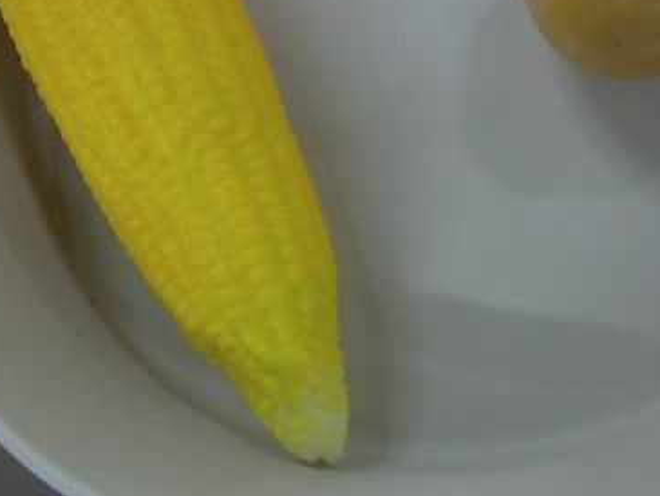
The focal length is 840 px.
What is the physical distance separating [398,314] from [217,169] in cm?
5.8

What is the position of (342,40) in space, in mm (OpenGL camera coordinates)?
(3, 53, -216)

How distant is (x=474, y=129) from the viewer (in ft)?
0.686

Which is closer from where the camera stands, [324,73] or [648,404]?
[648,404]

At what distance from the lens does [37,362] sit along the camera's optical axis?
0.188 metres

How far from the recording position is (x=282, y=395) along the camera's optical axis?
186 millimetres

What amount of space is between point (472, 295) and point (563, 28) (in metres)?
0.067

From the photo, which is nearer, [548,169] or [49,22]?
[49,22]

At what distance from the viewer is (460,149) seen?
20.9 cm

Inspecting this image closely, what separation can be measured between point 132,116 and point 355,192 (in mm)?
59

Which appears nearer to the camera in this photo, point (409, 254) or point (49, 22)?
point (49, 22)

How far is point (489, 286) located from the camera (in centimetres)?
20.5

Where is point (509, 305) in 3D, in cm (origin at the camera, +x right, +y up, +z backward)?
(4.4, -1.4, -20.3)

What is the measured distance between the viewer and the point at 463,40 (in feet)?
0.692

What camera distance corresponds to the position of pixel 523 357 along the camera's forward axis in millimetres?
201

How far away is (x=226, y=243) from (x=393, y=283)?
0.155 ft

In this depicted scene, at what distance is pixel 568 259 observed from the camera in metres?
0.203

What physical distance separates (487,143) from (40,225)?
4.46 inches

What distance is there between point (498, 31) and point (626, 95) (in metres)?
0.036

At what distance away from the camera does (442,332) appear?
0.204 meters

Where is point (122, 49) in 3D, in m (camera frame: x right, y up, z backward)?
(-0.044, 0.042, -0.181)
